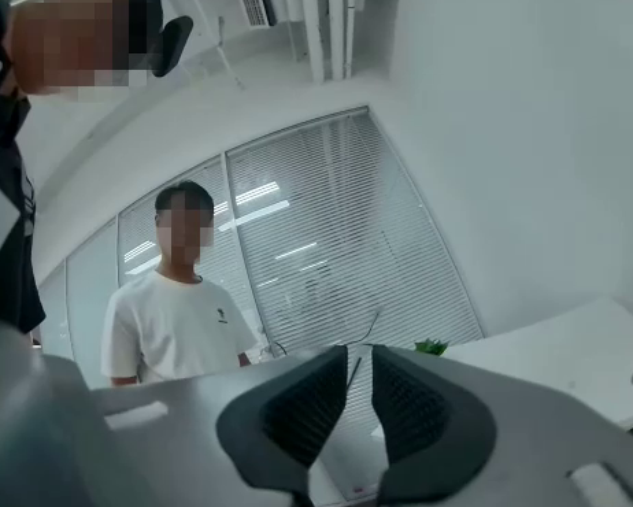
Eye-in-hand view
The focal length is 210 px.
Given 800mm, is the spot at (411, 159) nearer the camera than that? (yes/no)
no

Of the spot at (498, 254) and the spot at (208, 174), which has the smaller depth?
the spot at (498, 254)

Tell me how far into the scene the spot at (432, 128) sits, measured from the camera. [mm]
roughly 944mm

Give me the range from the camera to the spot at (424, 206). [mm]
roughly 977mm

